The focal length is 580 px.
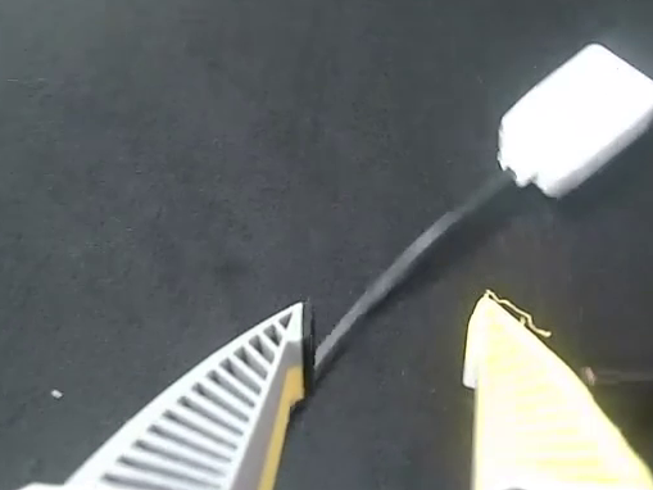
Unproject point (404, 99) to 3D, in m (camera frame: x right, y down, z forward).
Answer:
(0.032, -0.060, 0.238)

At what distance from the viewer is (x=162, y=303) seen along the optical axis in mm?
215

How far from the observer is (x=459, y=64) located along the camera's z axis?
0.241 meters

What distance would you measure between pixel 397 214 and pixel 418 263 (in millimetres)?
22

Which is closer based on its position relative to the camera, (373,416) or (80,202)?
(373,416)

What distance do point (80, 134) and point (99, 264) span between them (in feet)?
0.232

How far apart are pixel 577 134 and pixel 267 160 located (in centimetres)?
11.8

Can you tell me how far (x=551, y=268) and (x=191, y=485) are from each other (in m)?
0.148

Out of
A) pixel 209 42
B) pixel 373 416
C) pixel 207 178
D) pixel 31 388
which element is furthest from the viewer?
pixel 209 42

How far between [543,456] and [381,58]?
0.200m

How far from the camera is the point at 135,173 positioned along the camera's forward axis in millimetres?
246

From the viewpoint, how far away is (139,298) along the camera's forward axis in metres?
0.218

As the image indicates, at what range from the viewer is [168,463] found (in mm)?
85

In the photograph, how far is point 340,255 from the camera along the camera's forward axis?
8.29 inches

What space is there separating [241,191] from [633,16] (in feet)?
0.583

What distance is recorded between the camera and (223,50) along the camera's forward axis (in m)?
0.271

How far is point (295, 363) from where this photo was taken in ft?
0.377

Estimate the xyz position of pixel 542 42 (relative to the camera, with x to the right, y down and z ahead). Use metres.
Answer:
(0.090, -0.084, 0.238)

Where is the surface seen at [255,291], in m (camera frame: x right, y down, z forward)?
(-0.025, 0.017, 0.210)

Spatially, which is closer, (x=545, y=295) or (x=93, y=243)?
(x=545, y=295)

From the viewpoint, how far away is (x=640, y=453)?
0.537 ft

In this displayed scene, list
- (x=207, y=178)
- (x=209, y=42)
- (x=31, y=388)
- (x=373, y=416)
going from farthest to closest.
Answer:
(x=209, y=42) > (x=207, y=178) > (x=31, y=388) > (x=373, y=416)

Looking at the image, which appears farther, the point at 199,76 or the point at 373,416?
the point at 199,76
